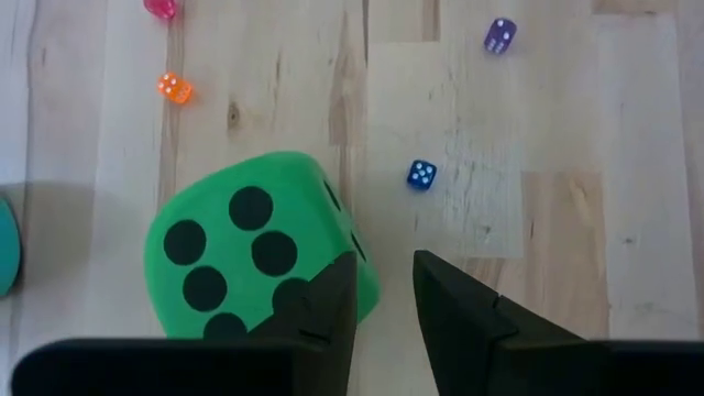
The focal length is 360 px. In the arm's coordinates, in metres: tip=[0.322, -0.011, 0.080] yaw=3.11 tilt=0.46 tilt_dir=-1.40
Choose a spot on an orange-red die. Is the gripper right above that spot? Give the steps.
Orange-red die: pixel (174, 87)
Going straight down, the gripper lands at: (390, 251)
Offset right in the image ≈ -0.129 m
Offset up in the image ≈ 0.100 m
Image right, in the arm's axes = (cos(yaw), sin(yaw)) = (cos(3.11), sin(3.11)) = (-1.000, 0.032)
Image up, in the arm's axes = (-sin(yaw), cos(yaw)) = (-0.032, -1.000)
Move = offset right · image right + offset up · image up = -0.129 · (-1.000, 0.032) + 0.100 · (-0.032, -1.000) = (0.126, -0.104) m
Target = tip + move = (0.322, -0.011) + (0.126, -0.104) = (0.448, -0.115) m
Length of the move = √(0.126² + (-0.104)²) = 0.163 m
Lined up (within 0.02 m)? 0.163 ≥ 0.02, so no
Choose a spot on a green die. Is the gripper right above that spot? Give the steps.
Green die: pixel (253, 230)
Going straight down, the gripper lands at: (390, 251)
Offset right in the image ≈ -0.049 m
Offset up in the image ≈ 0.011 m
Image right, in the arm's axes = (cos(yaw), sin(yaw)) = (cos(3.11), sin(3.11)) = (-1.000, 0.032)
Image up, in the arm's axes = (-sin(yaw), cos(yaw)) = (-0.032, -1.000)
Move = offset right · image right + offset up · image up = -0.049 · (-1.000, 0.032) + 0.011 · (-0.032, -1.000) = (0.049, -0.013) m
Target = tip + move = (0.322, -0.011) + (0.049, -0.013) = (0.371, -0.024) m
Length of the move = √(0.049² + (-0.013)²) = 0.051 m
Lined up (within 0.02 m)? 0.051 ≥ 0.02, so no
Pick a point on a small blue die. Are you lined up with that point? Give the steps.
Small blue die: pixel (421, 174)
Going straight down, the gripper lands at: (390, 251)
Offset right in the image ≈ 0.019 m
Offset up in the image ≈ 0.043 m
Image right, in the arm's axes = (cos(yaw), sin(yaw)) = (cos(3.11), sin(3.11)) = (-1.000, 0.032)
Image up, in the arm's axes = (-sin(yaw), cos(yaw)) = (-0.032, -1.000)
Move = offset right · image right + offset up · image up = 0.019 · (-1.000, 0.032) + 0.043 · (-0.032, -1.000) = (-0.020, -0.042) m
Target = tip + move = (0.322, -0.011) + (-0.020, -0.042) = (0.302, -0.053) m
Length of the move = √((-0.020)² + (-0.042)²) = 0.047 m
Lined up (within 0.02 m)? 0.047 ≥ 0.02, so no
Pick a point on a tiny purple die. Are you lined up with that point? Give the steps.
Tiny purple die: pixel (502, 31)
Going straight down, the gripper lands at: (390, 251)
Offset right in the image ≈ 0.064 m
Offset up in the image ≈ 0.122 m
Image right, in the arm's axes = (cos(yaw), sin(yaw)) = (cos(3.11), sin(3.11)) = (-1.000, 0.032)
Image up, in the arm's axes = (-sin(yaw), cos(yaw)) = (-0.032, -1.000)
Move = offset right · image right + offset up · image up = 0.064 · (-1.000, 0.032) + 0.122 · (-0.032, -1.000) = (-0.068, -0.120) m
Target = tip + move = (0.322, -0.011) + (-0.068, -0.120) = (0.254, -0.131) m
Length of the move = √((-0.068)² + (-0.120)²) = 0.138 m
Lined up (within 0.02 m)? 0.138 ≥ 0.02, so no
